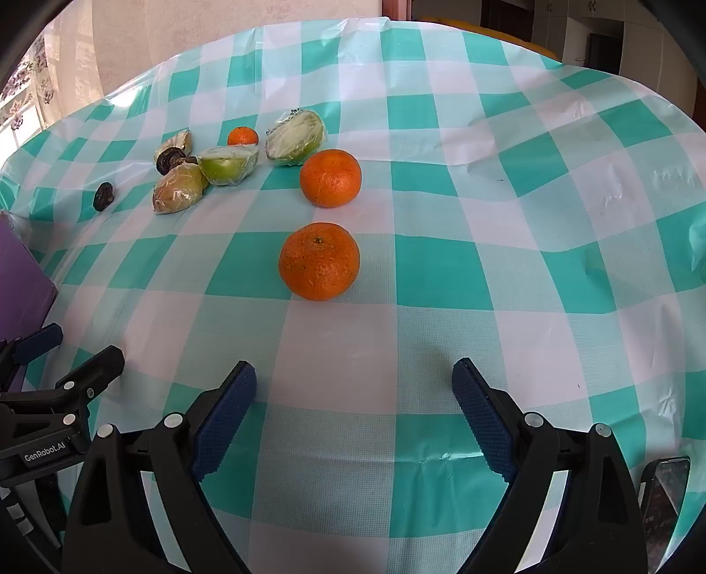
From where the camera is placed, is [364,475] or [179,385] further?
[179,385]

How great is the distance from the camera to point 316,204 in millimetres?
192

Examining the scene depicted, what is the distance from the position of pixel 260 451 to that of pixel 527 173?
270mm

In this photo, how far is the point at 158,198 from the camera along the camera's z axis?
0.196 metres

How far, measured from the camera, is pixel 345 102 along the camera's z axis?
27.8cm

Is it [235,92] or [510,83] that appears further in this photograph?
[235,92]

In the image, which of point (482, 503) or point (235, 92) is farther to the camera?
point (235, 92)

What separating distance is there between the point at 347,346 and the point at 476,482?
0.090 meters

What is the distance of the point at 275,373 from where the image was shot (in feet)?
0.399

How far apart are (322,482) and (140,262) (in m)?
0.209

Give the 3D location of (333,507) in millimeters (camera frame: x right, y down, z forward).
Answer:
(-9, 87, 85)

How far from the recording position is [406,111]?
262 millimetres

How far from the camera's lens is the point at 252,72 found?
0.889 ft

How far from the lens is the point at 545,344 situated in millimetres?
126

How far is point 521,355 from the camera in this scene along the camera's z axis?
4.87 inches

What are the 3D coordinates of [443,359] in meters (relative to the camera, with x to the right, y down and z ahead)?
(0.043, 0.032, 0.125)

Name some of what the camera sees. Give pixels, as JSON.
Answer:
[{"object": "phone", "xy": [666, 490]}]

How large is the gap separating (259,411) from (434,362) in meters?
0.085
